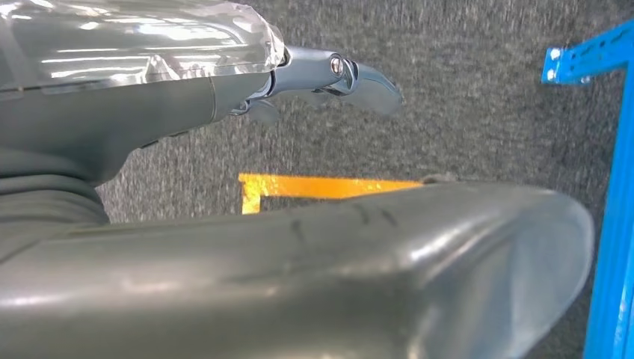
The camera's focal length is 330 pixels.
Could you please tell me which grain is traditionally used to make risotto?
Short-grain rice, such as Arborio.
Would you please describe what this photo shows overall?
The photo looks down past parts of a robotic gripper, with a smooth grey finger in front and a shiny, film-like covering at the upper left. Below is a dark grey carpet marked with an orange line. A blue frame with holes in it stands along the right side.
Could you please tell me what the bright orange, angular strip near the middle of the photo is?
It looks like a strip of orange tape stuck to the floor.
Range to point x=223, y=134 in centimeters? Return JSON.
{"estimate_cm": 29.8}
